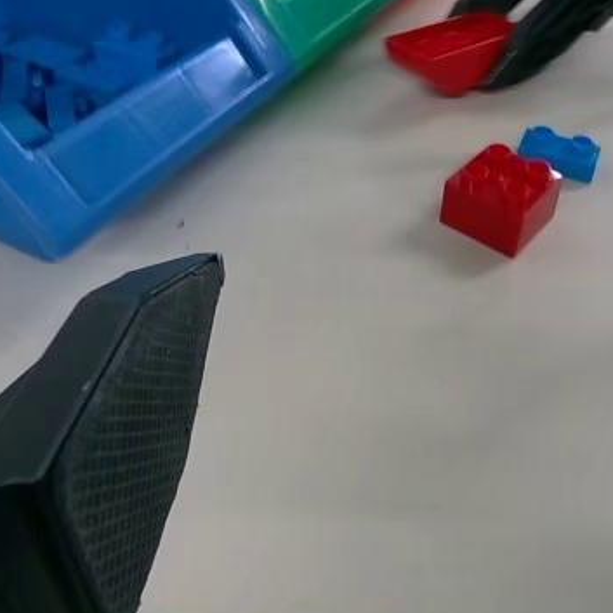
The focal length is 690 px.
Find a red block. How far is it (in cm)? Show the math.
Location: (500, 200)
Edge pixels: (457, 173), (548, 220)
Size in pixels = √((548 − 457)² + (220 − 173)²) = 102 px
True size ≈ 3.7 cm
Distance = focal length × true size ÷ size in pixels = 690 × 3.7 ÷ 102 = 25.0 cm
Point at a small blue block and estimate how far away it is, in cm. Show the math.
Location: (573, 157)
Edge pixels: (522, 139), (596, 163)
Size in pixels = √((596 − 522)² + (163 − 139)²) = 78 px
True size ≈ 3.0 cm
Distance = focal length × true size ÷ size in pixels = 690 × 3.0 ÷ 78 = 26.5 cm
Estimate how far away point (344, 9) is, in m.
0.308
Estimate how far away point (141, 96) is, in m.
0.221
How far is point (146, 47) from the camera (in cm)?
27.1
